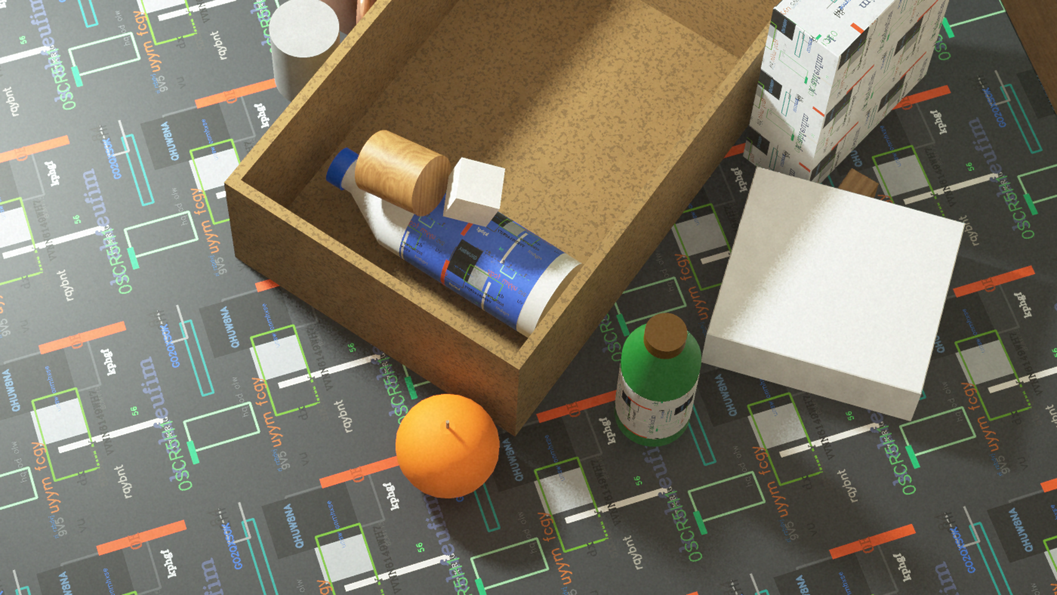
Q1. Depth estimate for the box near (833, 294), please.
A: 1.16 meters B: 3.54 meters C: 2.03 meters D: 6.19 meters
A1. C

Q2. Range to the cube near (473, 192)?
A: 3.53 meters B: 1.98 meters C: 0.62 meters D: 1.11 meters
A2. B

Q3. I'm checking: the cylinder near (402, 173) further than 4 meters from the camera?
A: Yes B: No
A3. B

Q4. How far is it from the spot at (890, 81) over to the cylinder near (402, 173)?
A: 0.62 meters B: 0.39 meters
A4. B

